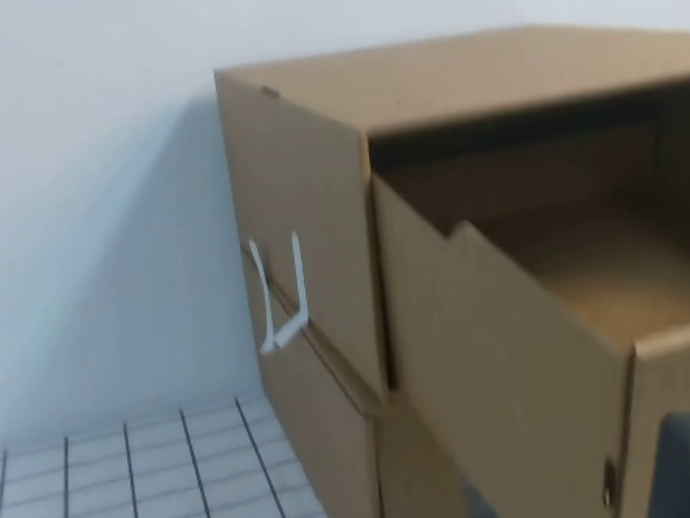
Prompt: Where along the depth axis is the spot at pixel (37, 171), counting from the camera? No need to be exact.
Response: 65 cm.

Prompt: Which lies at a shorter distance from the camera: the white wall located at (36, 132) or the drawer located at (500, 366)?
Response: The drawer.

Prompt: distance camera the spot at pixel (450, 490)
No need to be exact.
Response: 45 cm.

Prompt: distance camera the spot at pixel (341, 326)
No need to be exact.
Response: 47 cm.

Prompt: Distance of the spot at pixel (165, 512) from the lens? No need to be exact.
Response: 61 cm.

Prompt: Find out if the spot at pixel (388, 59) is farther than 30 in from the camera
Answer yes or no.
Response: No.

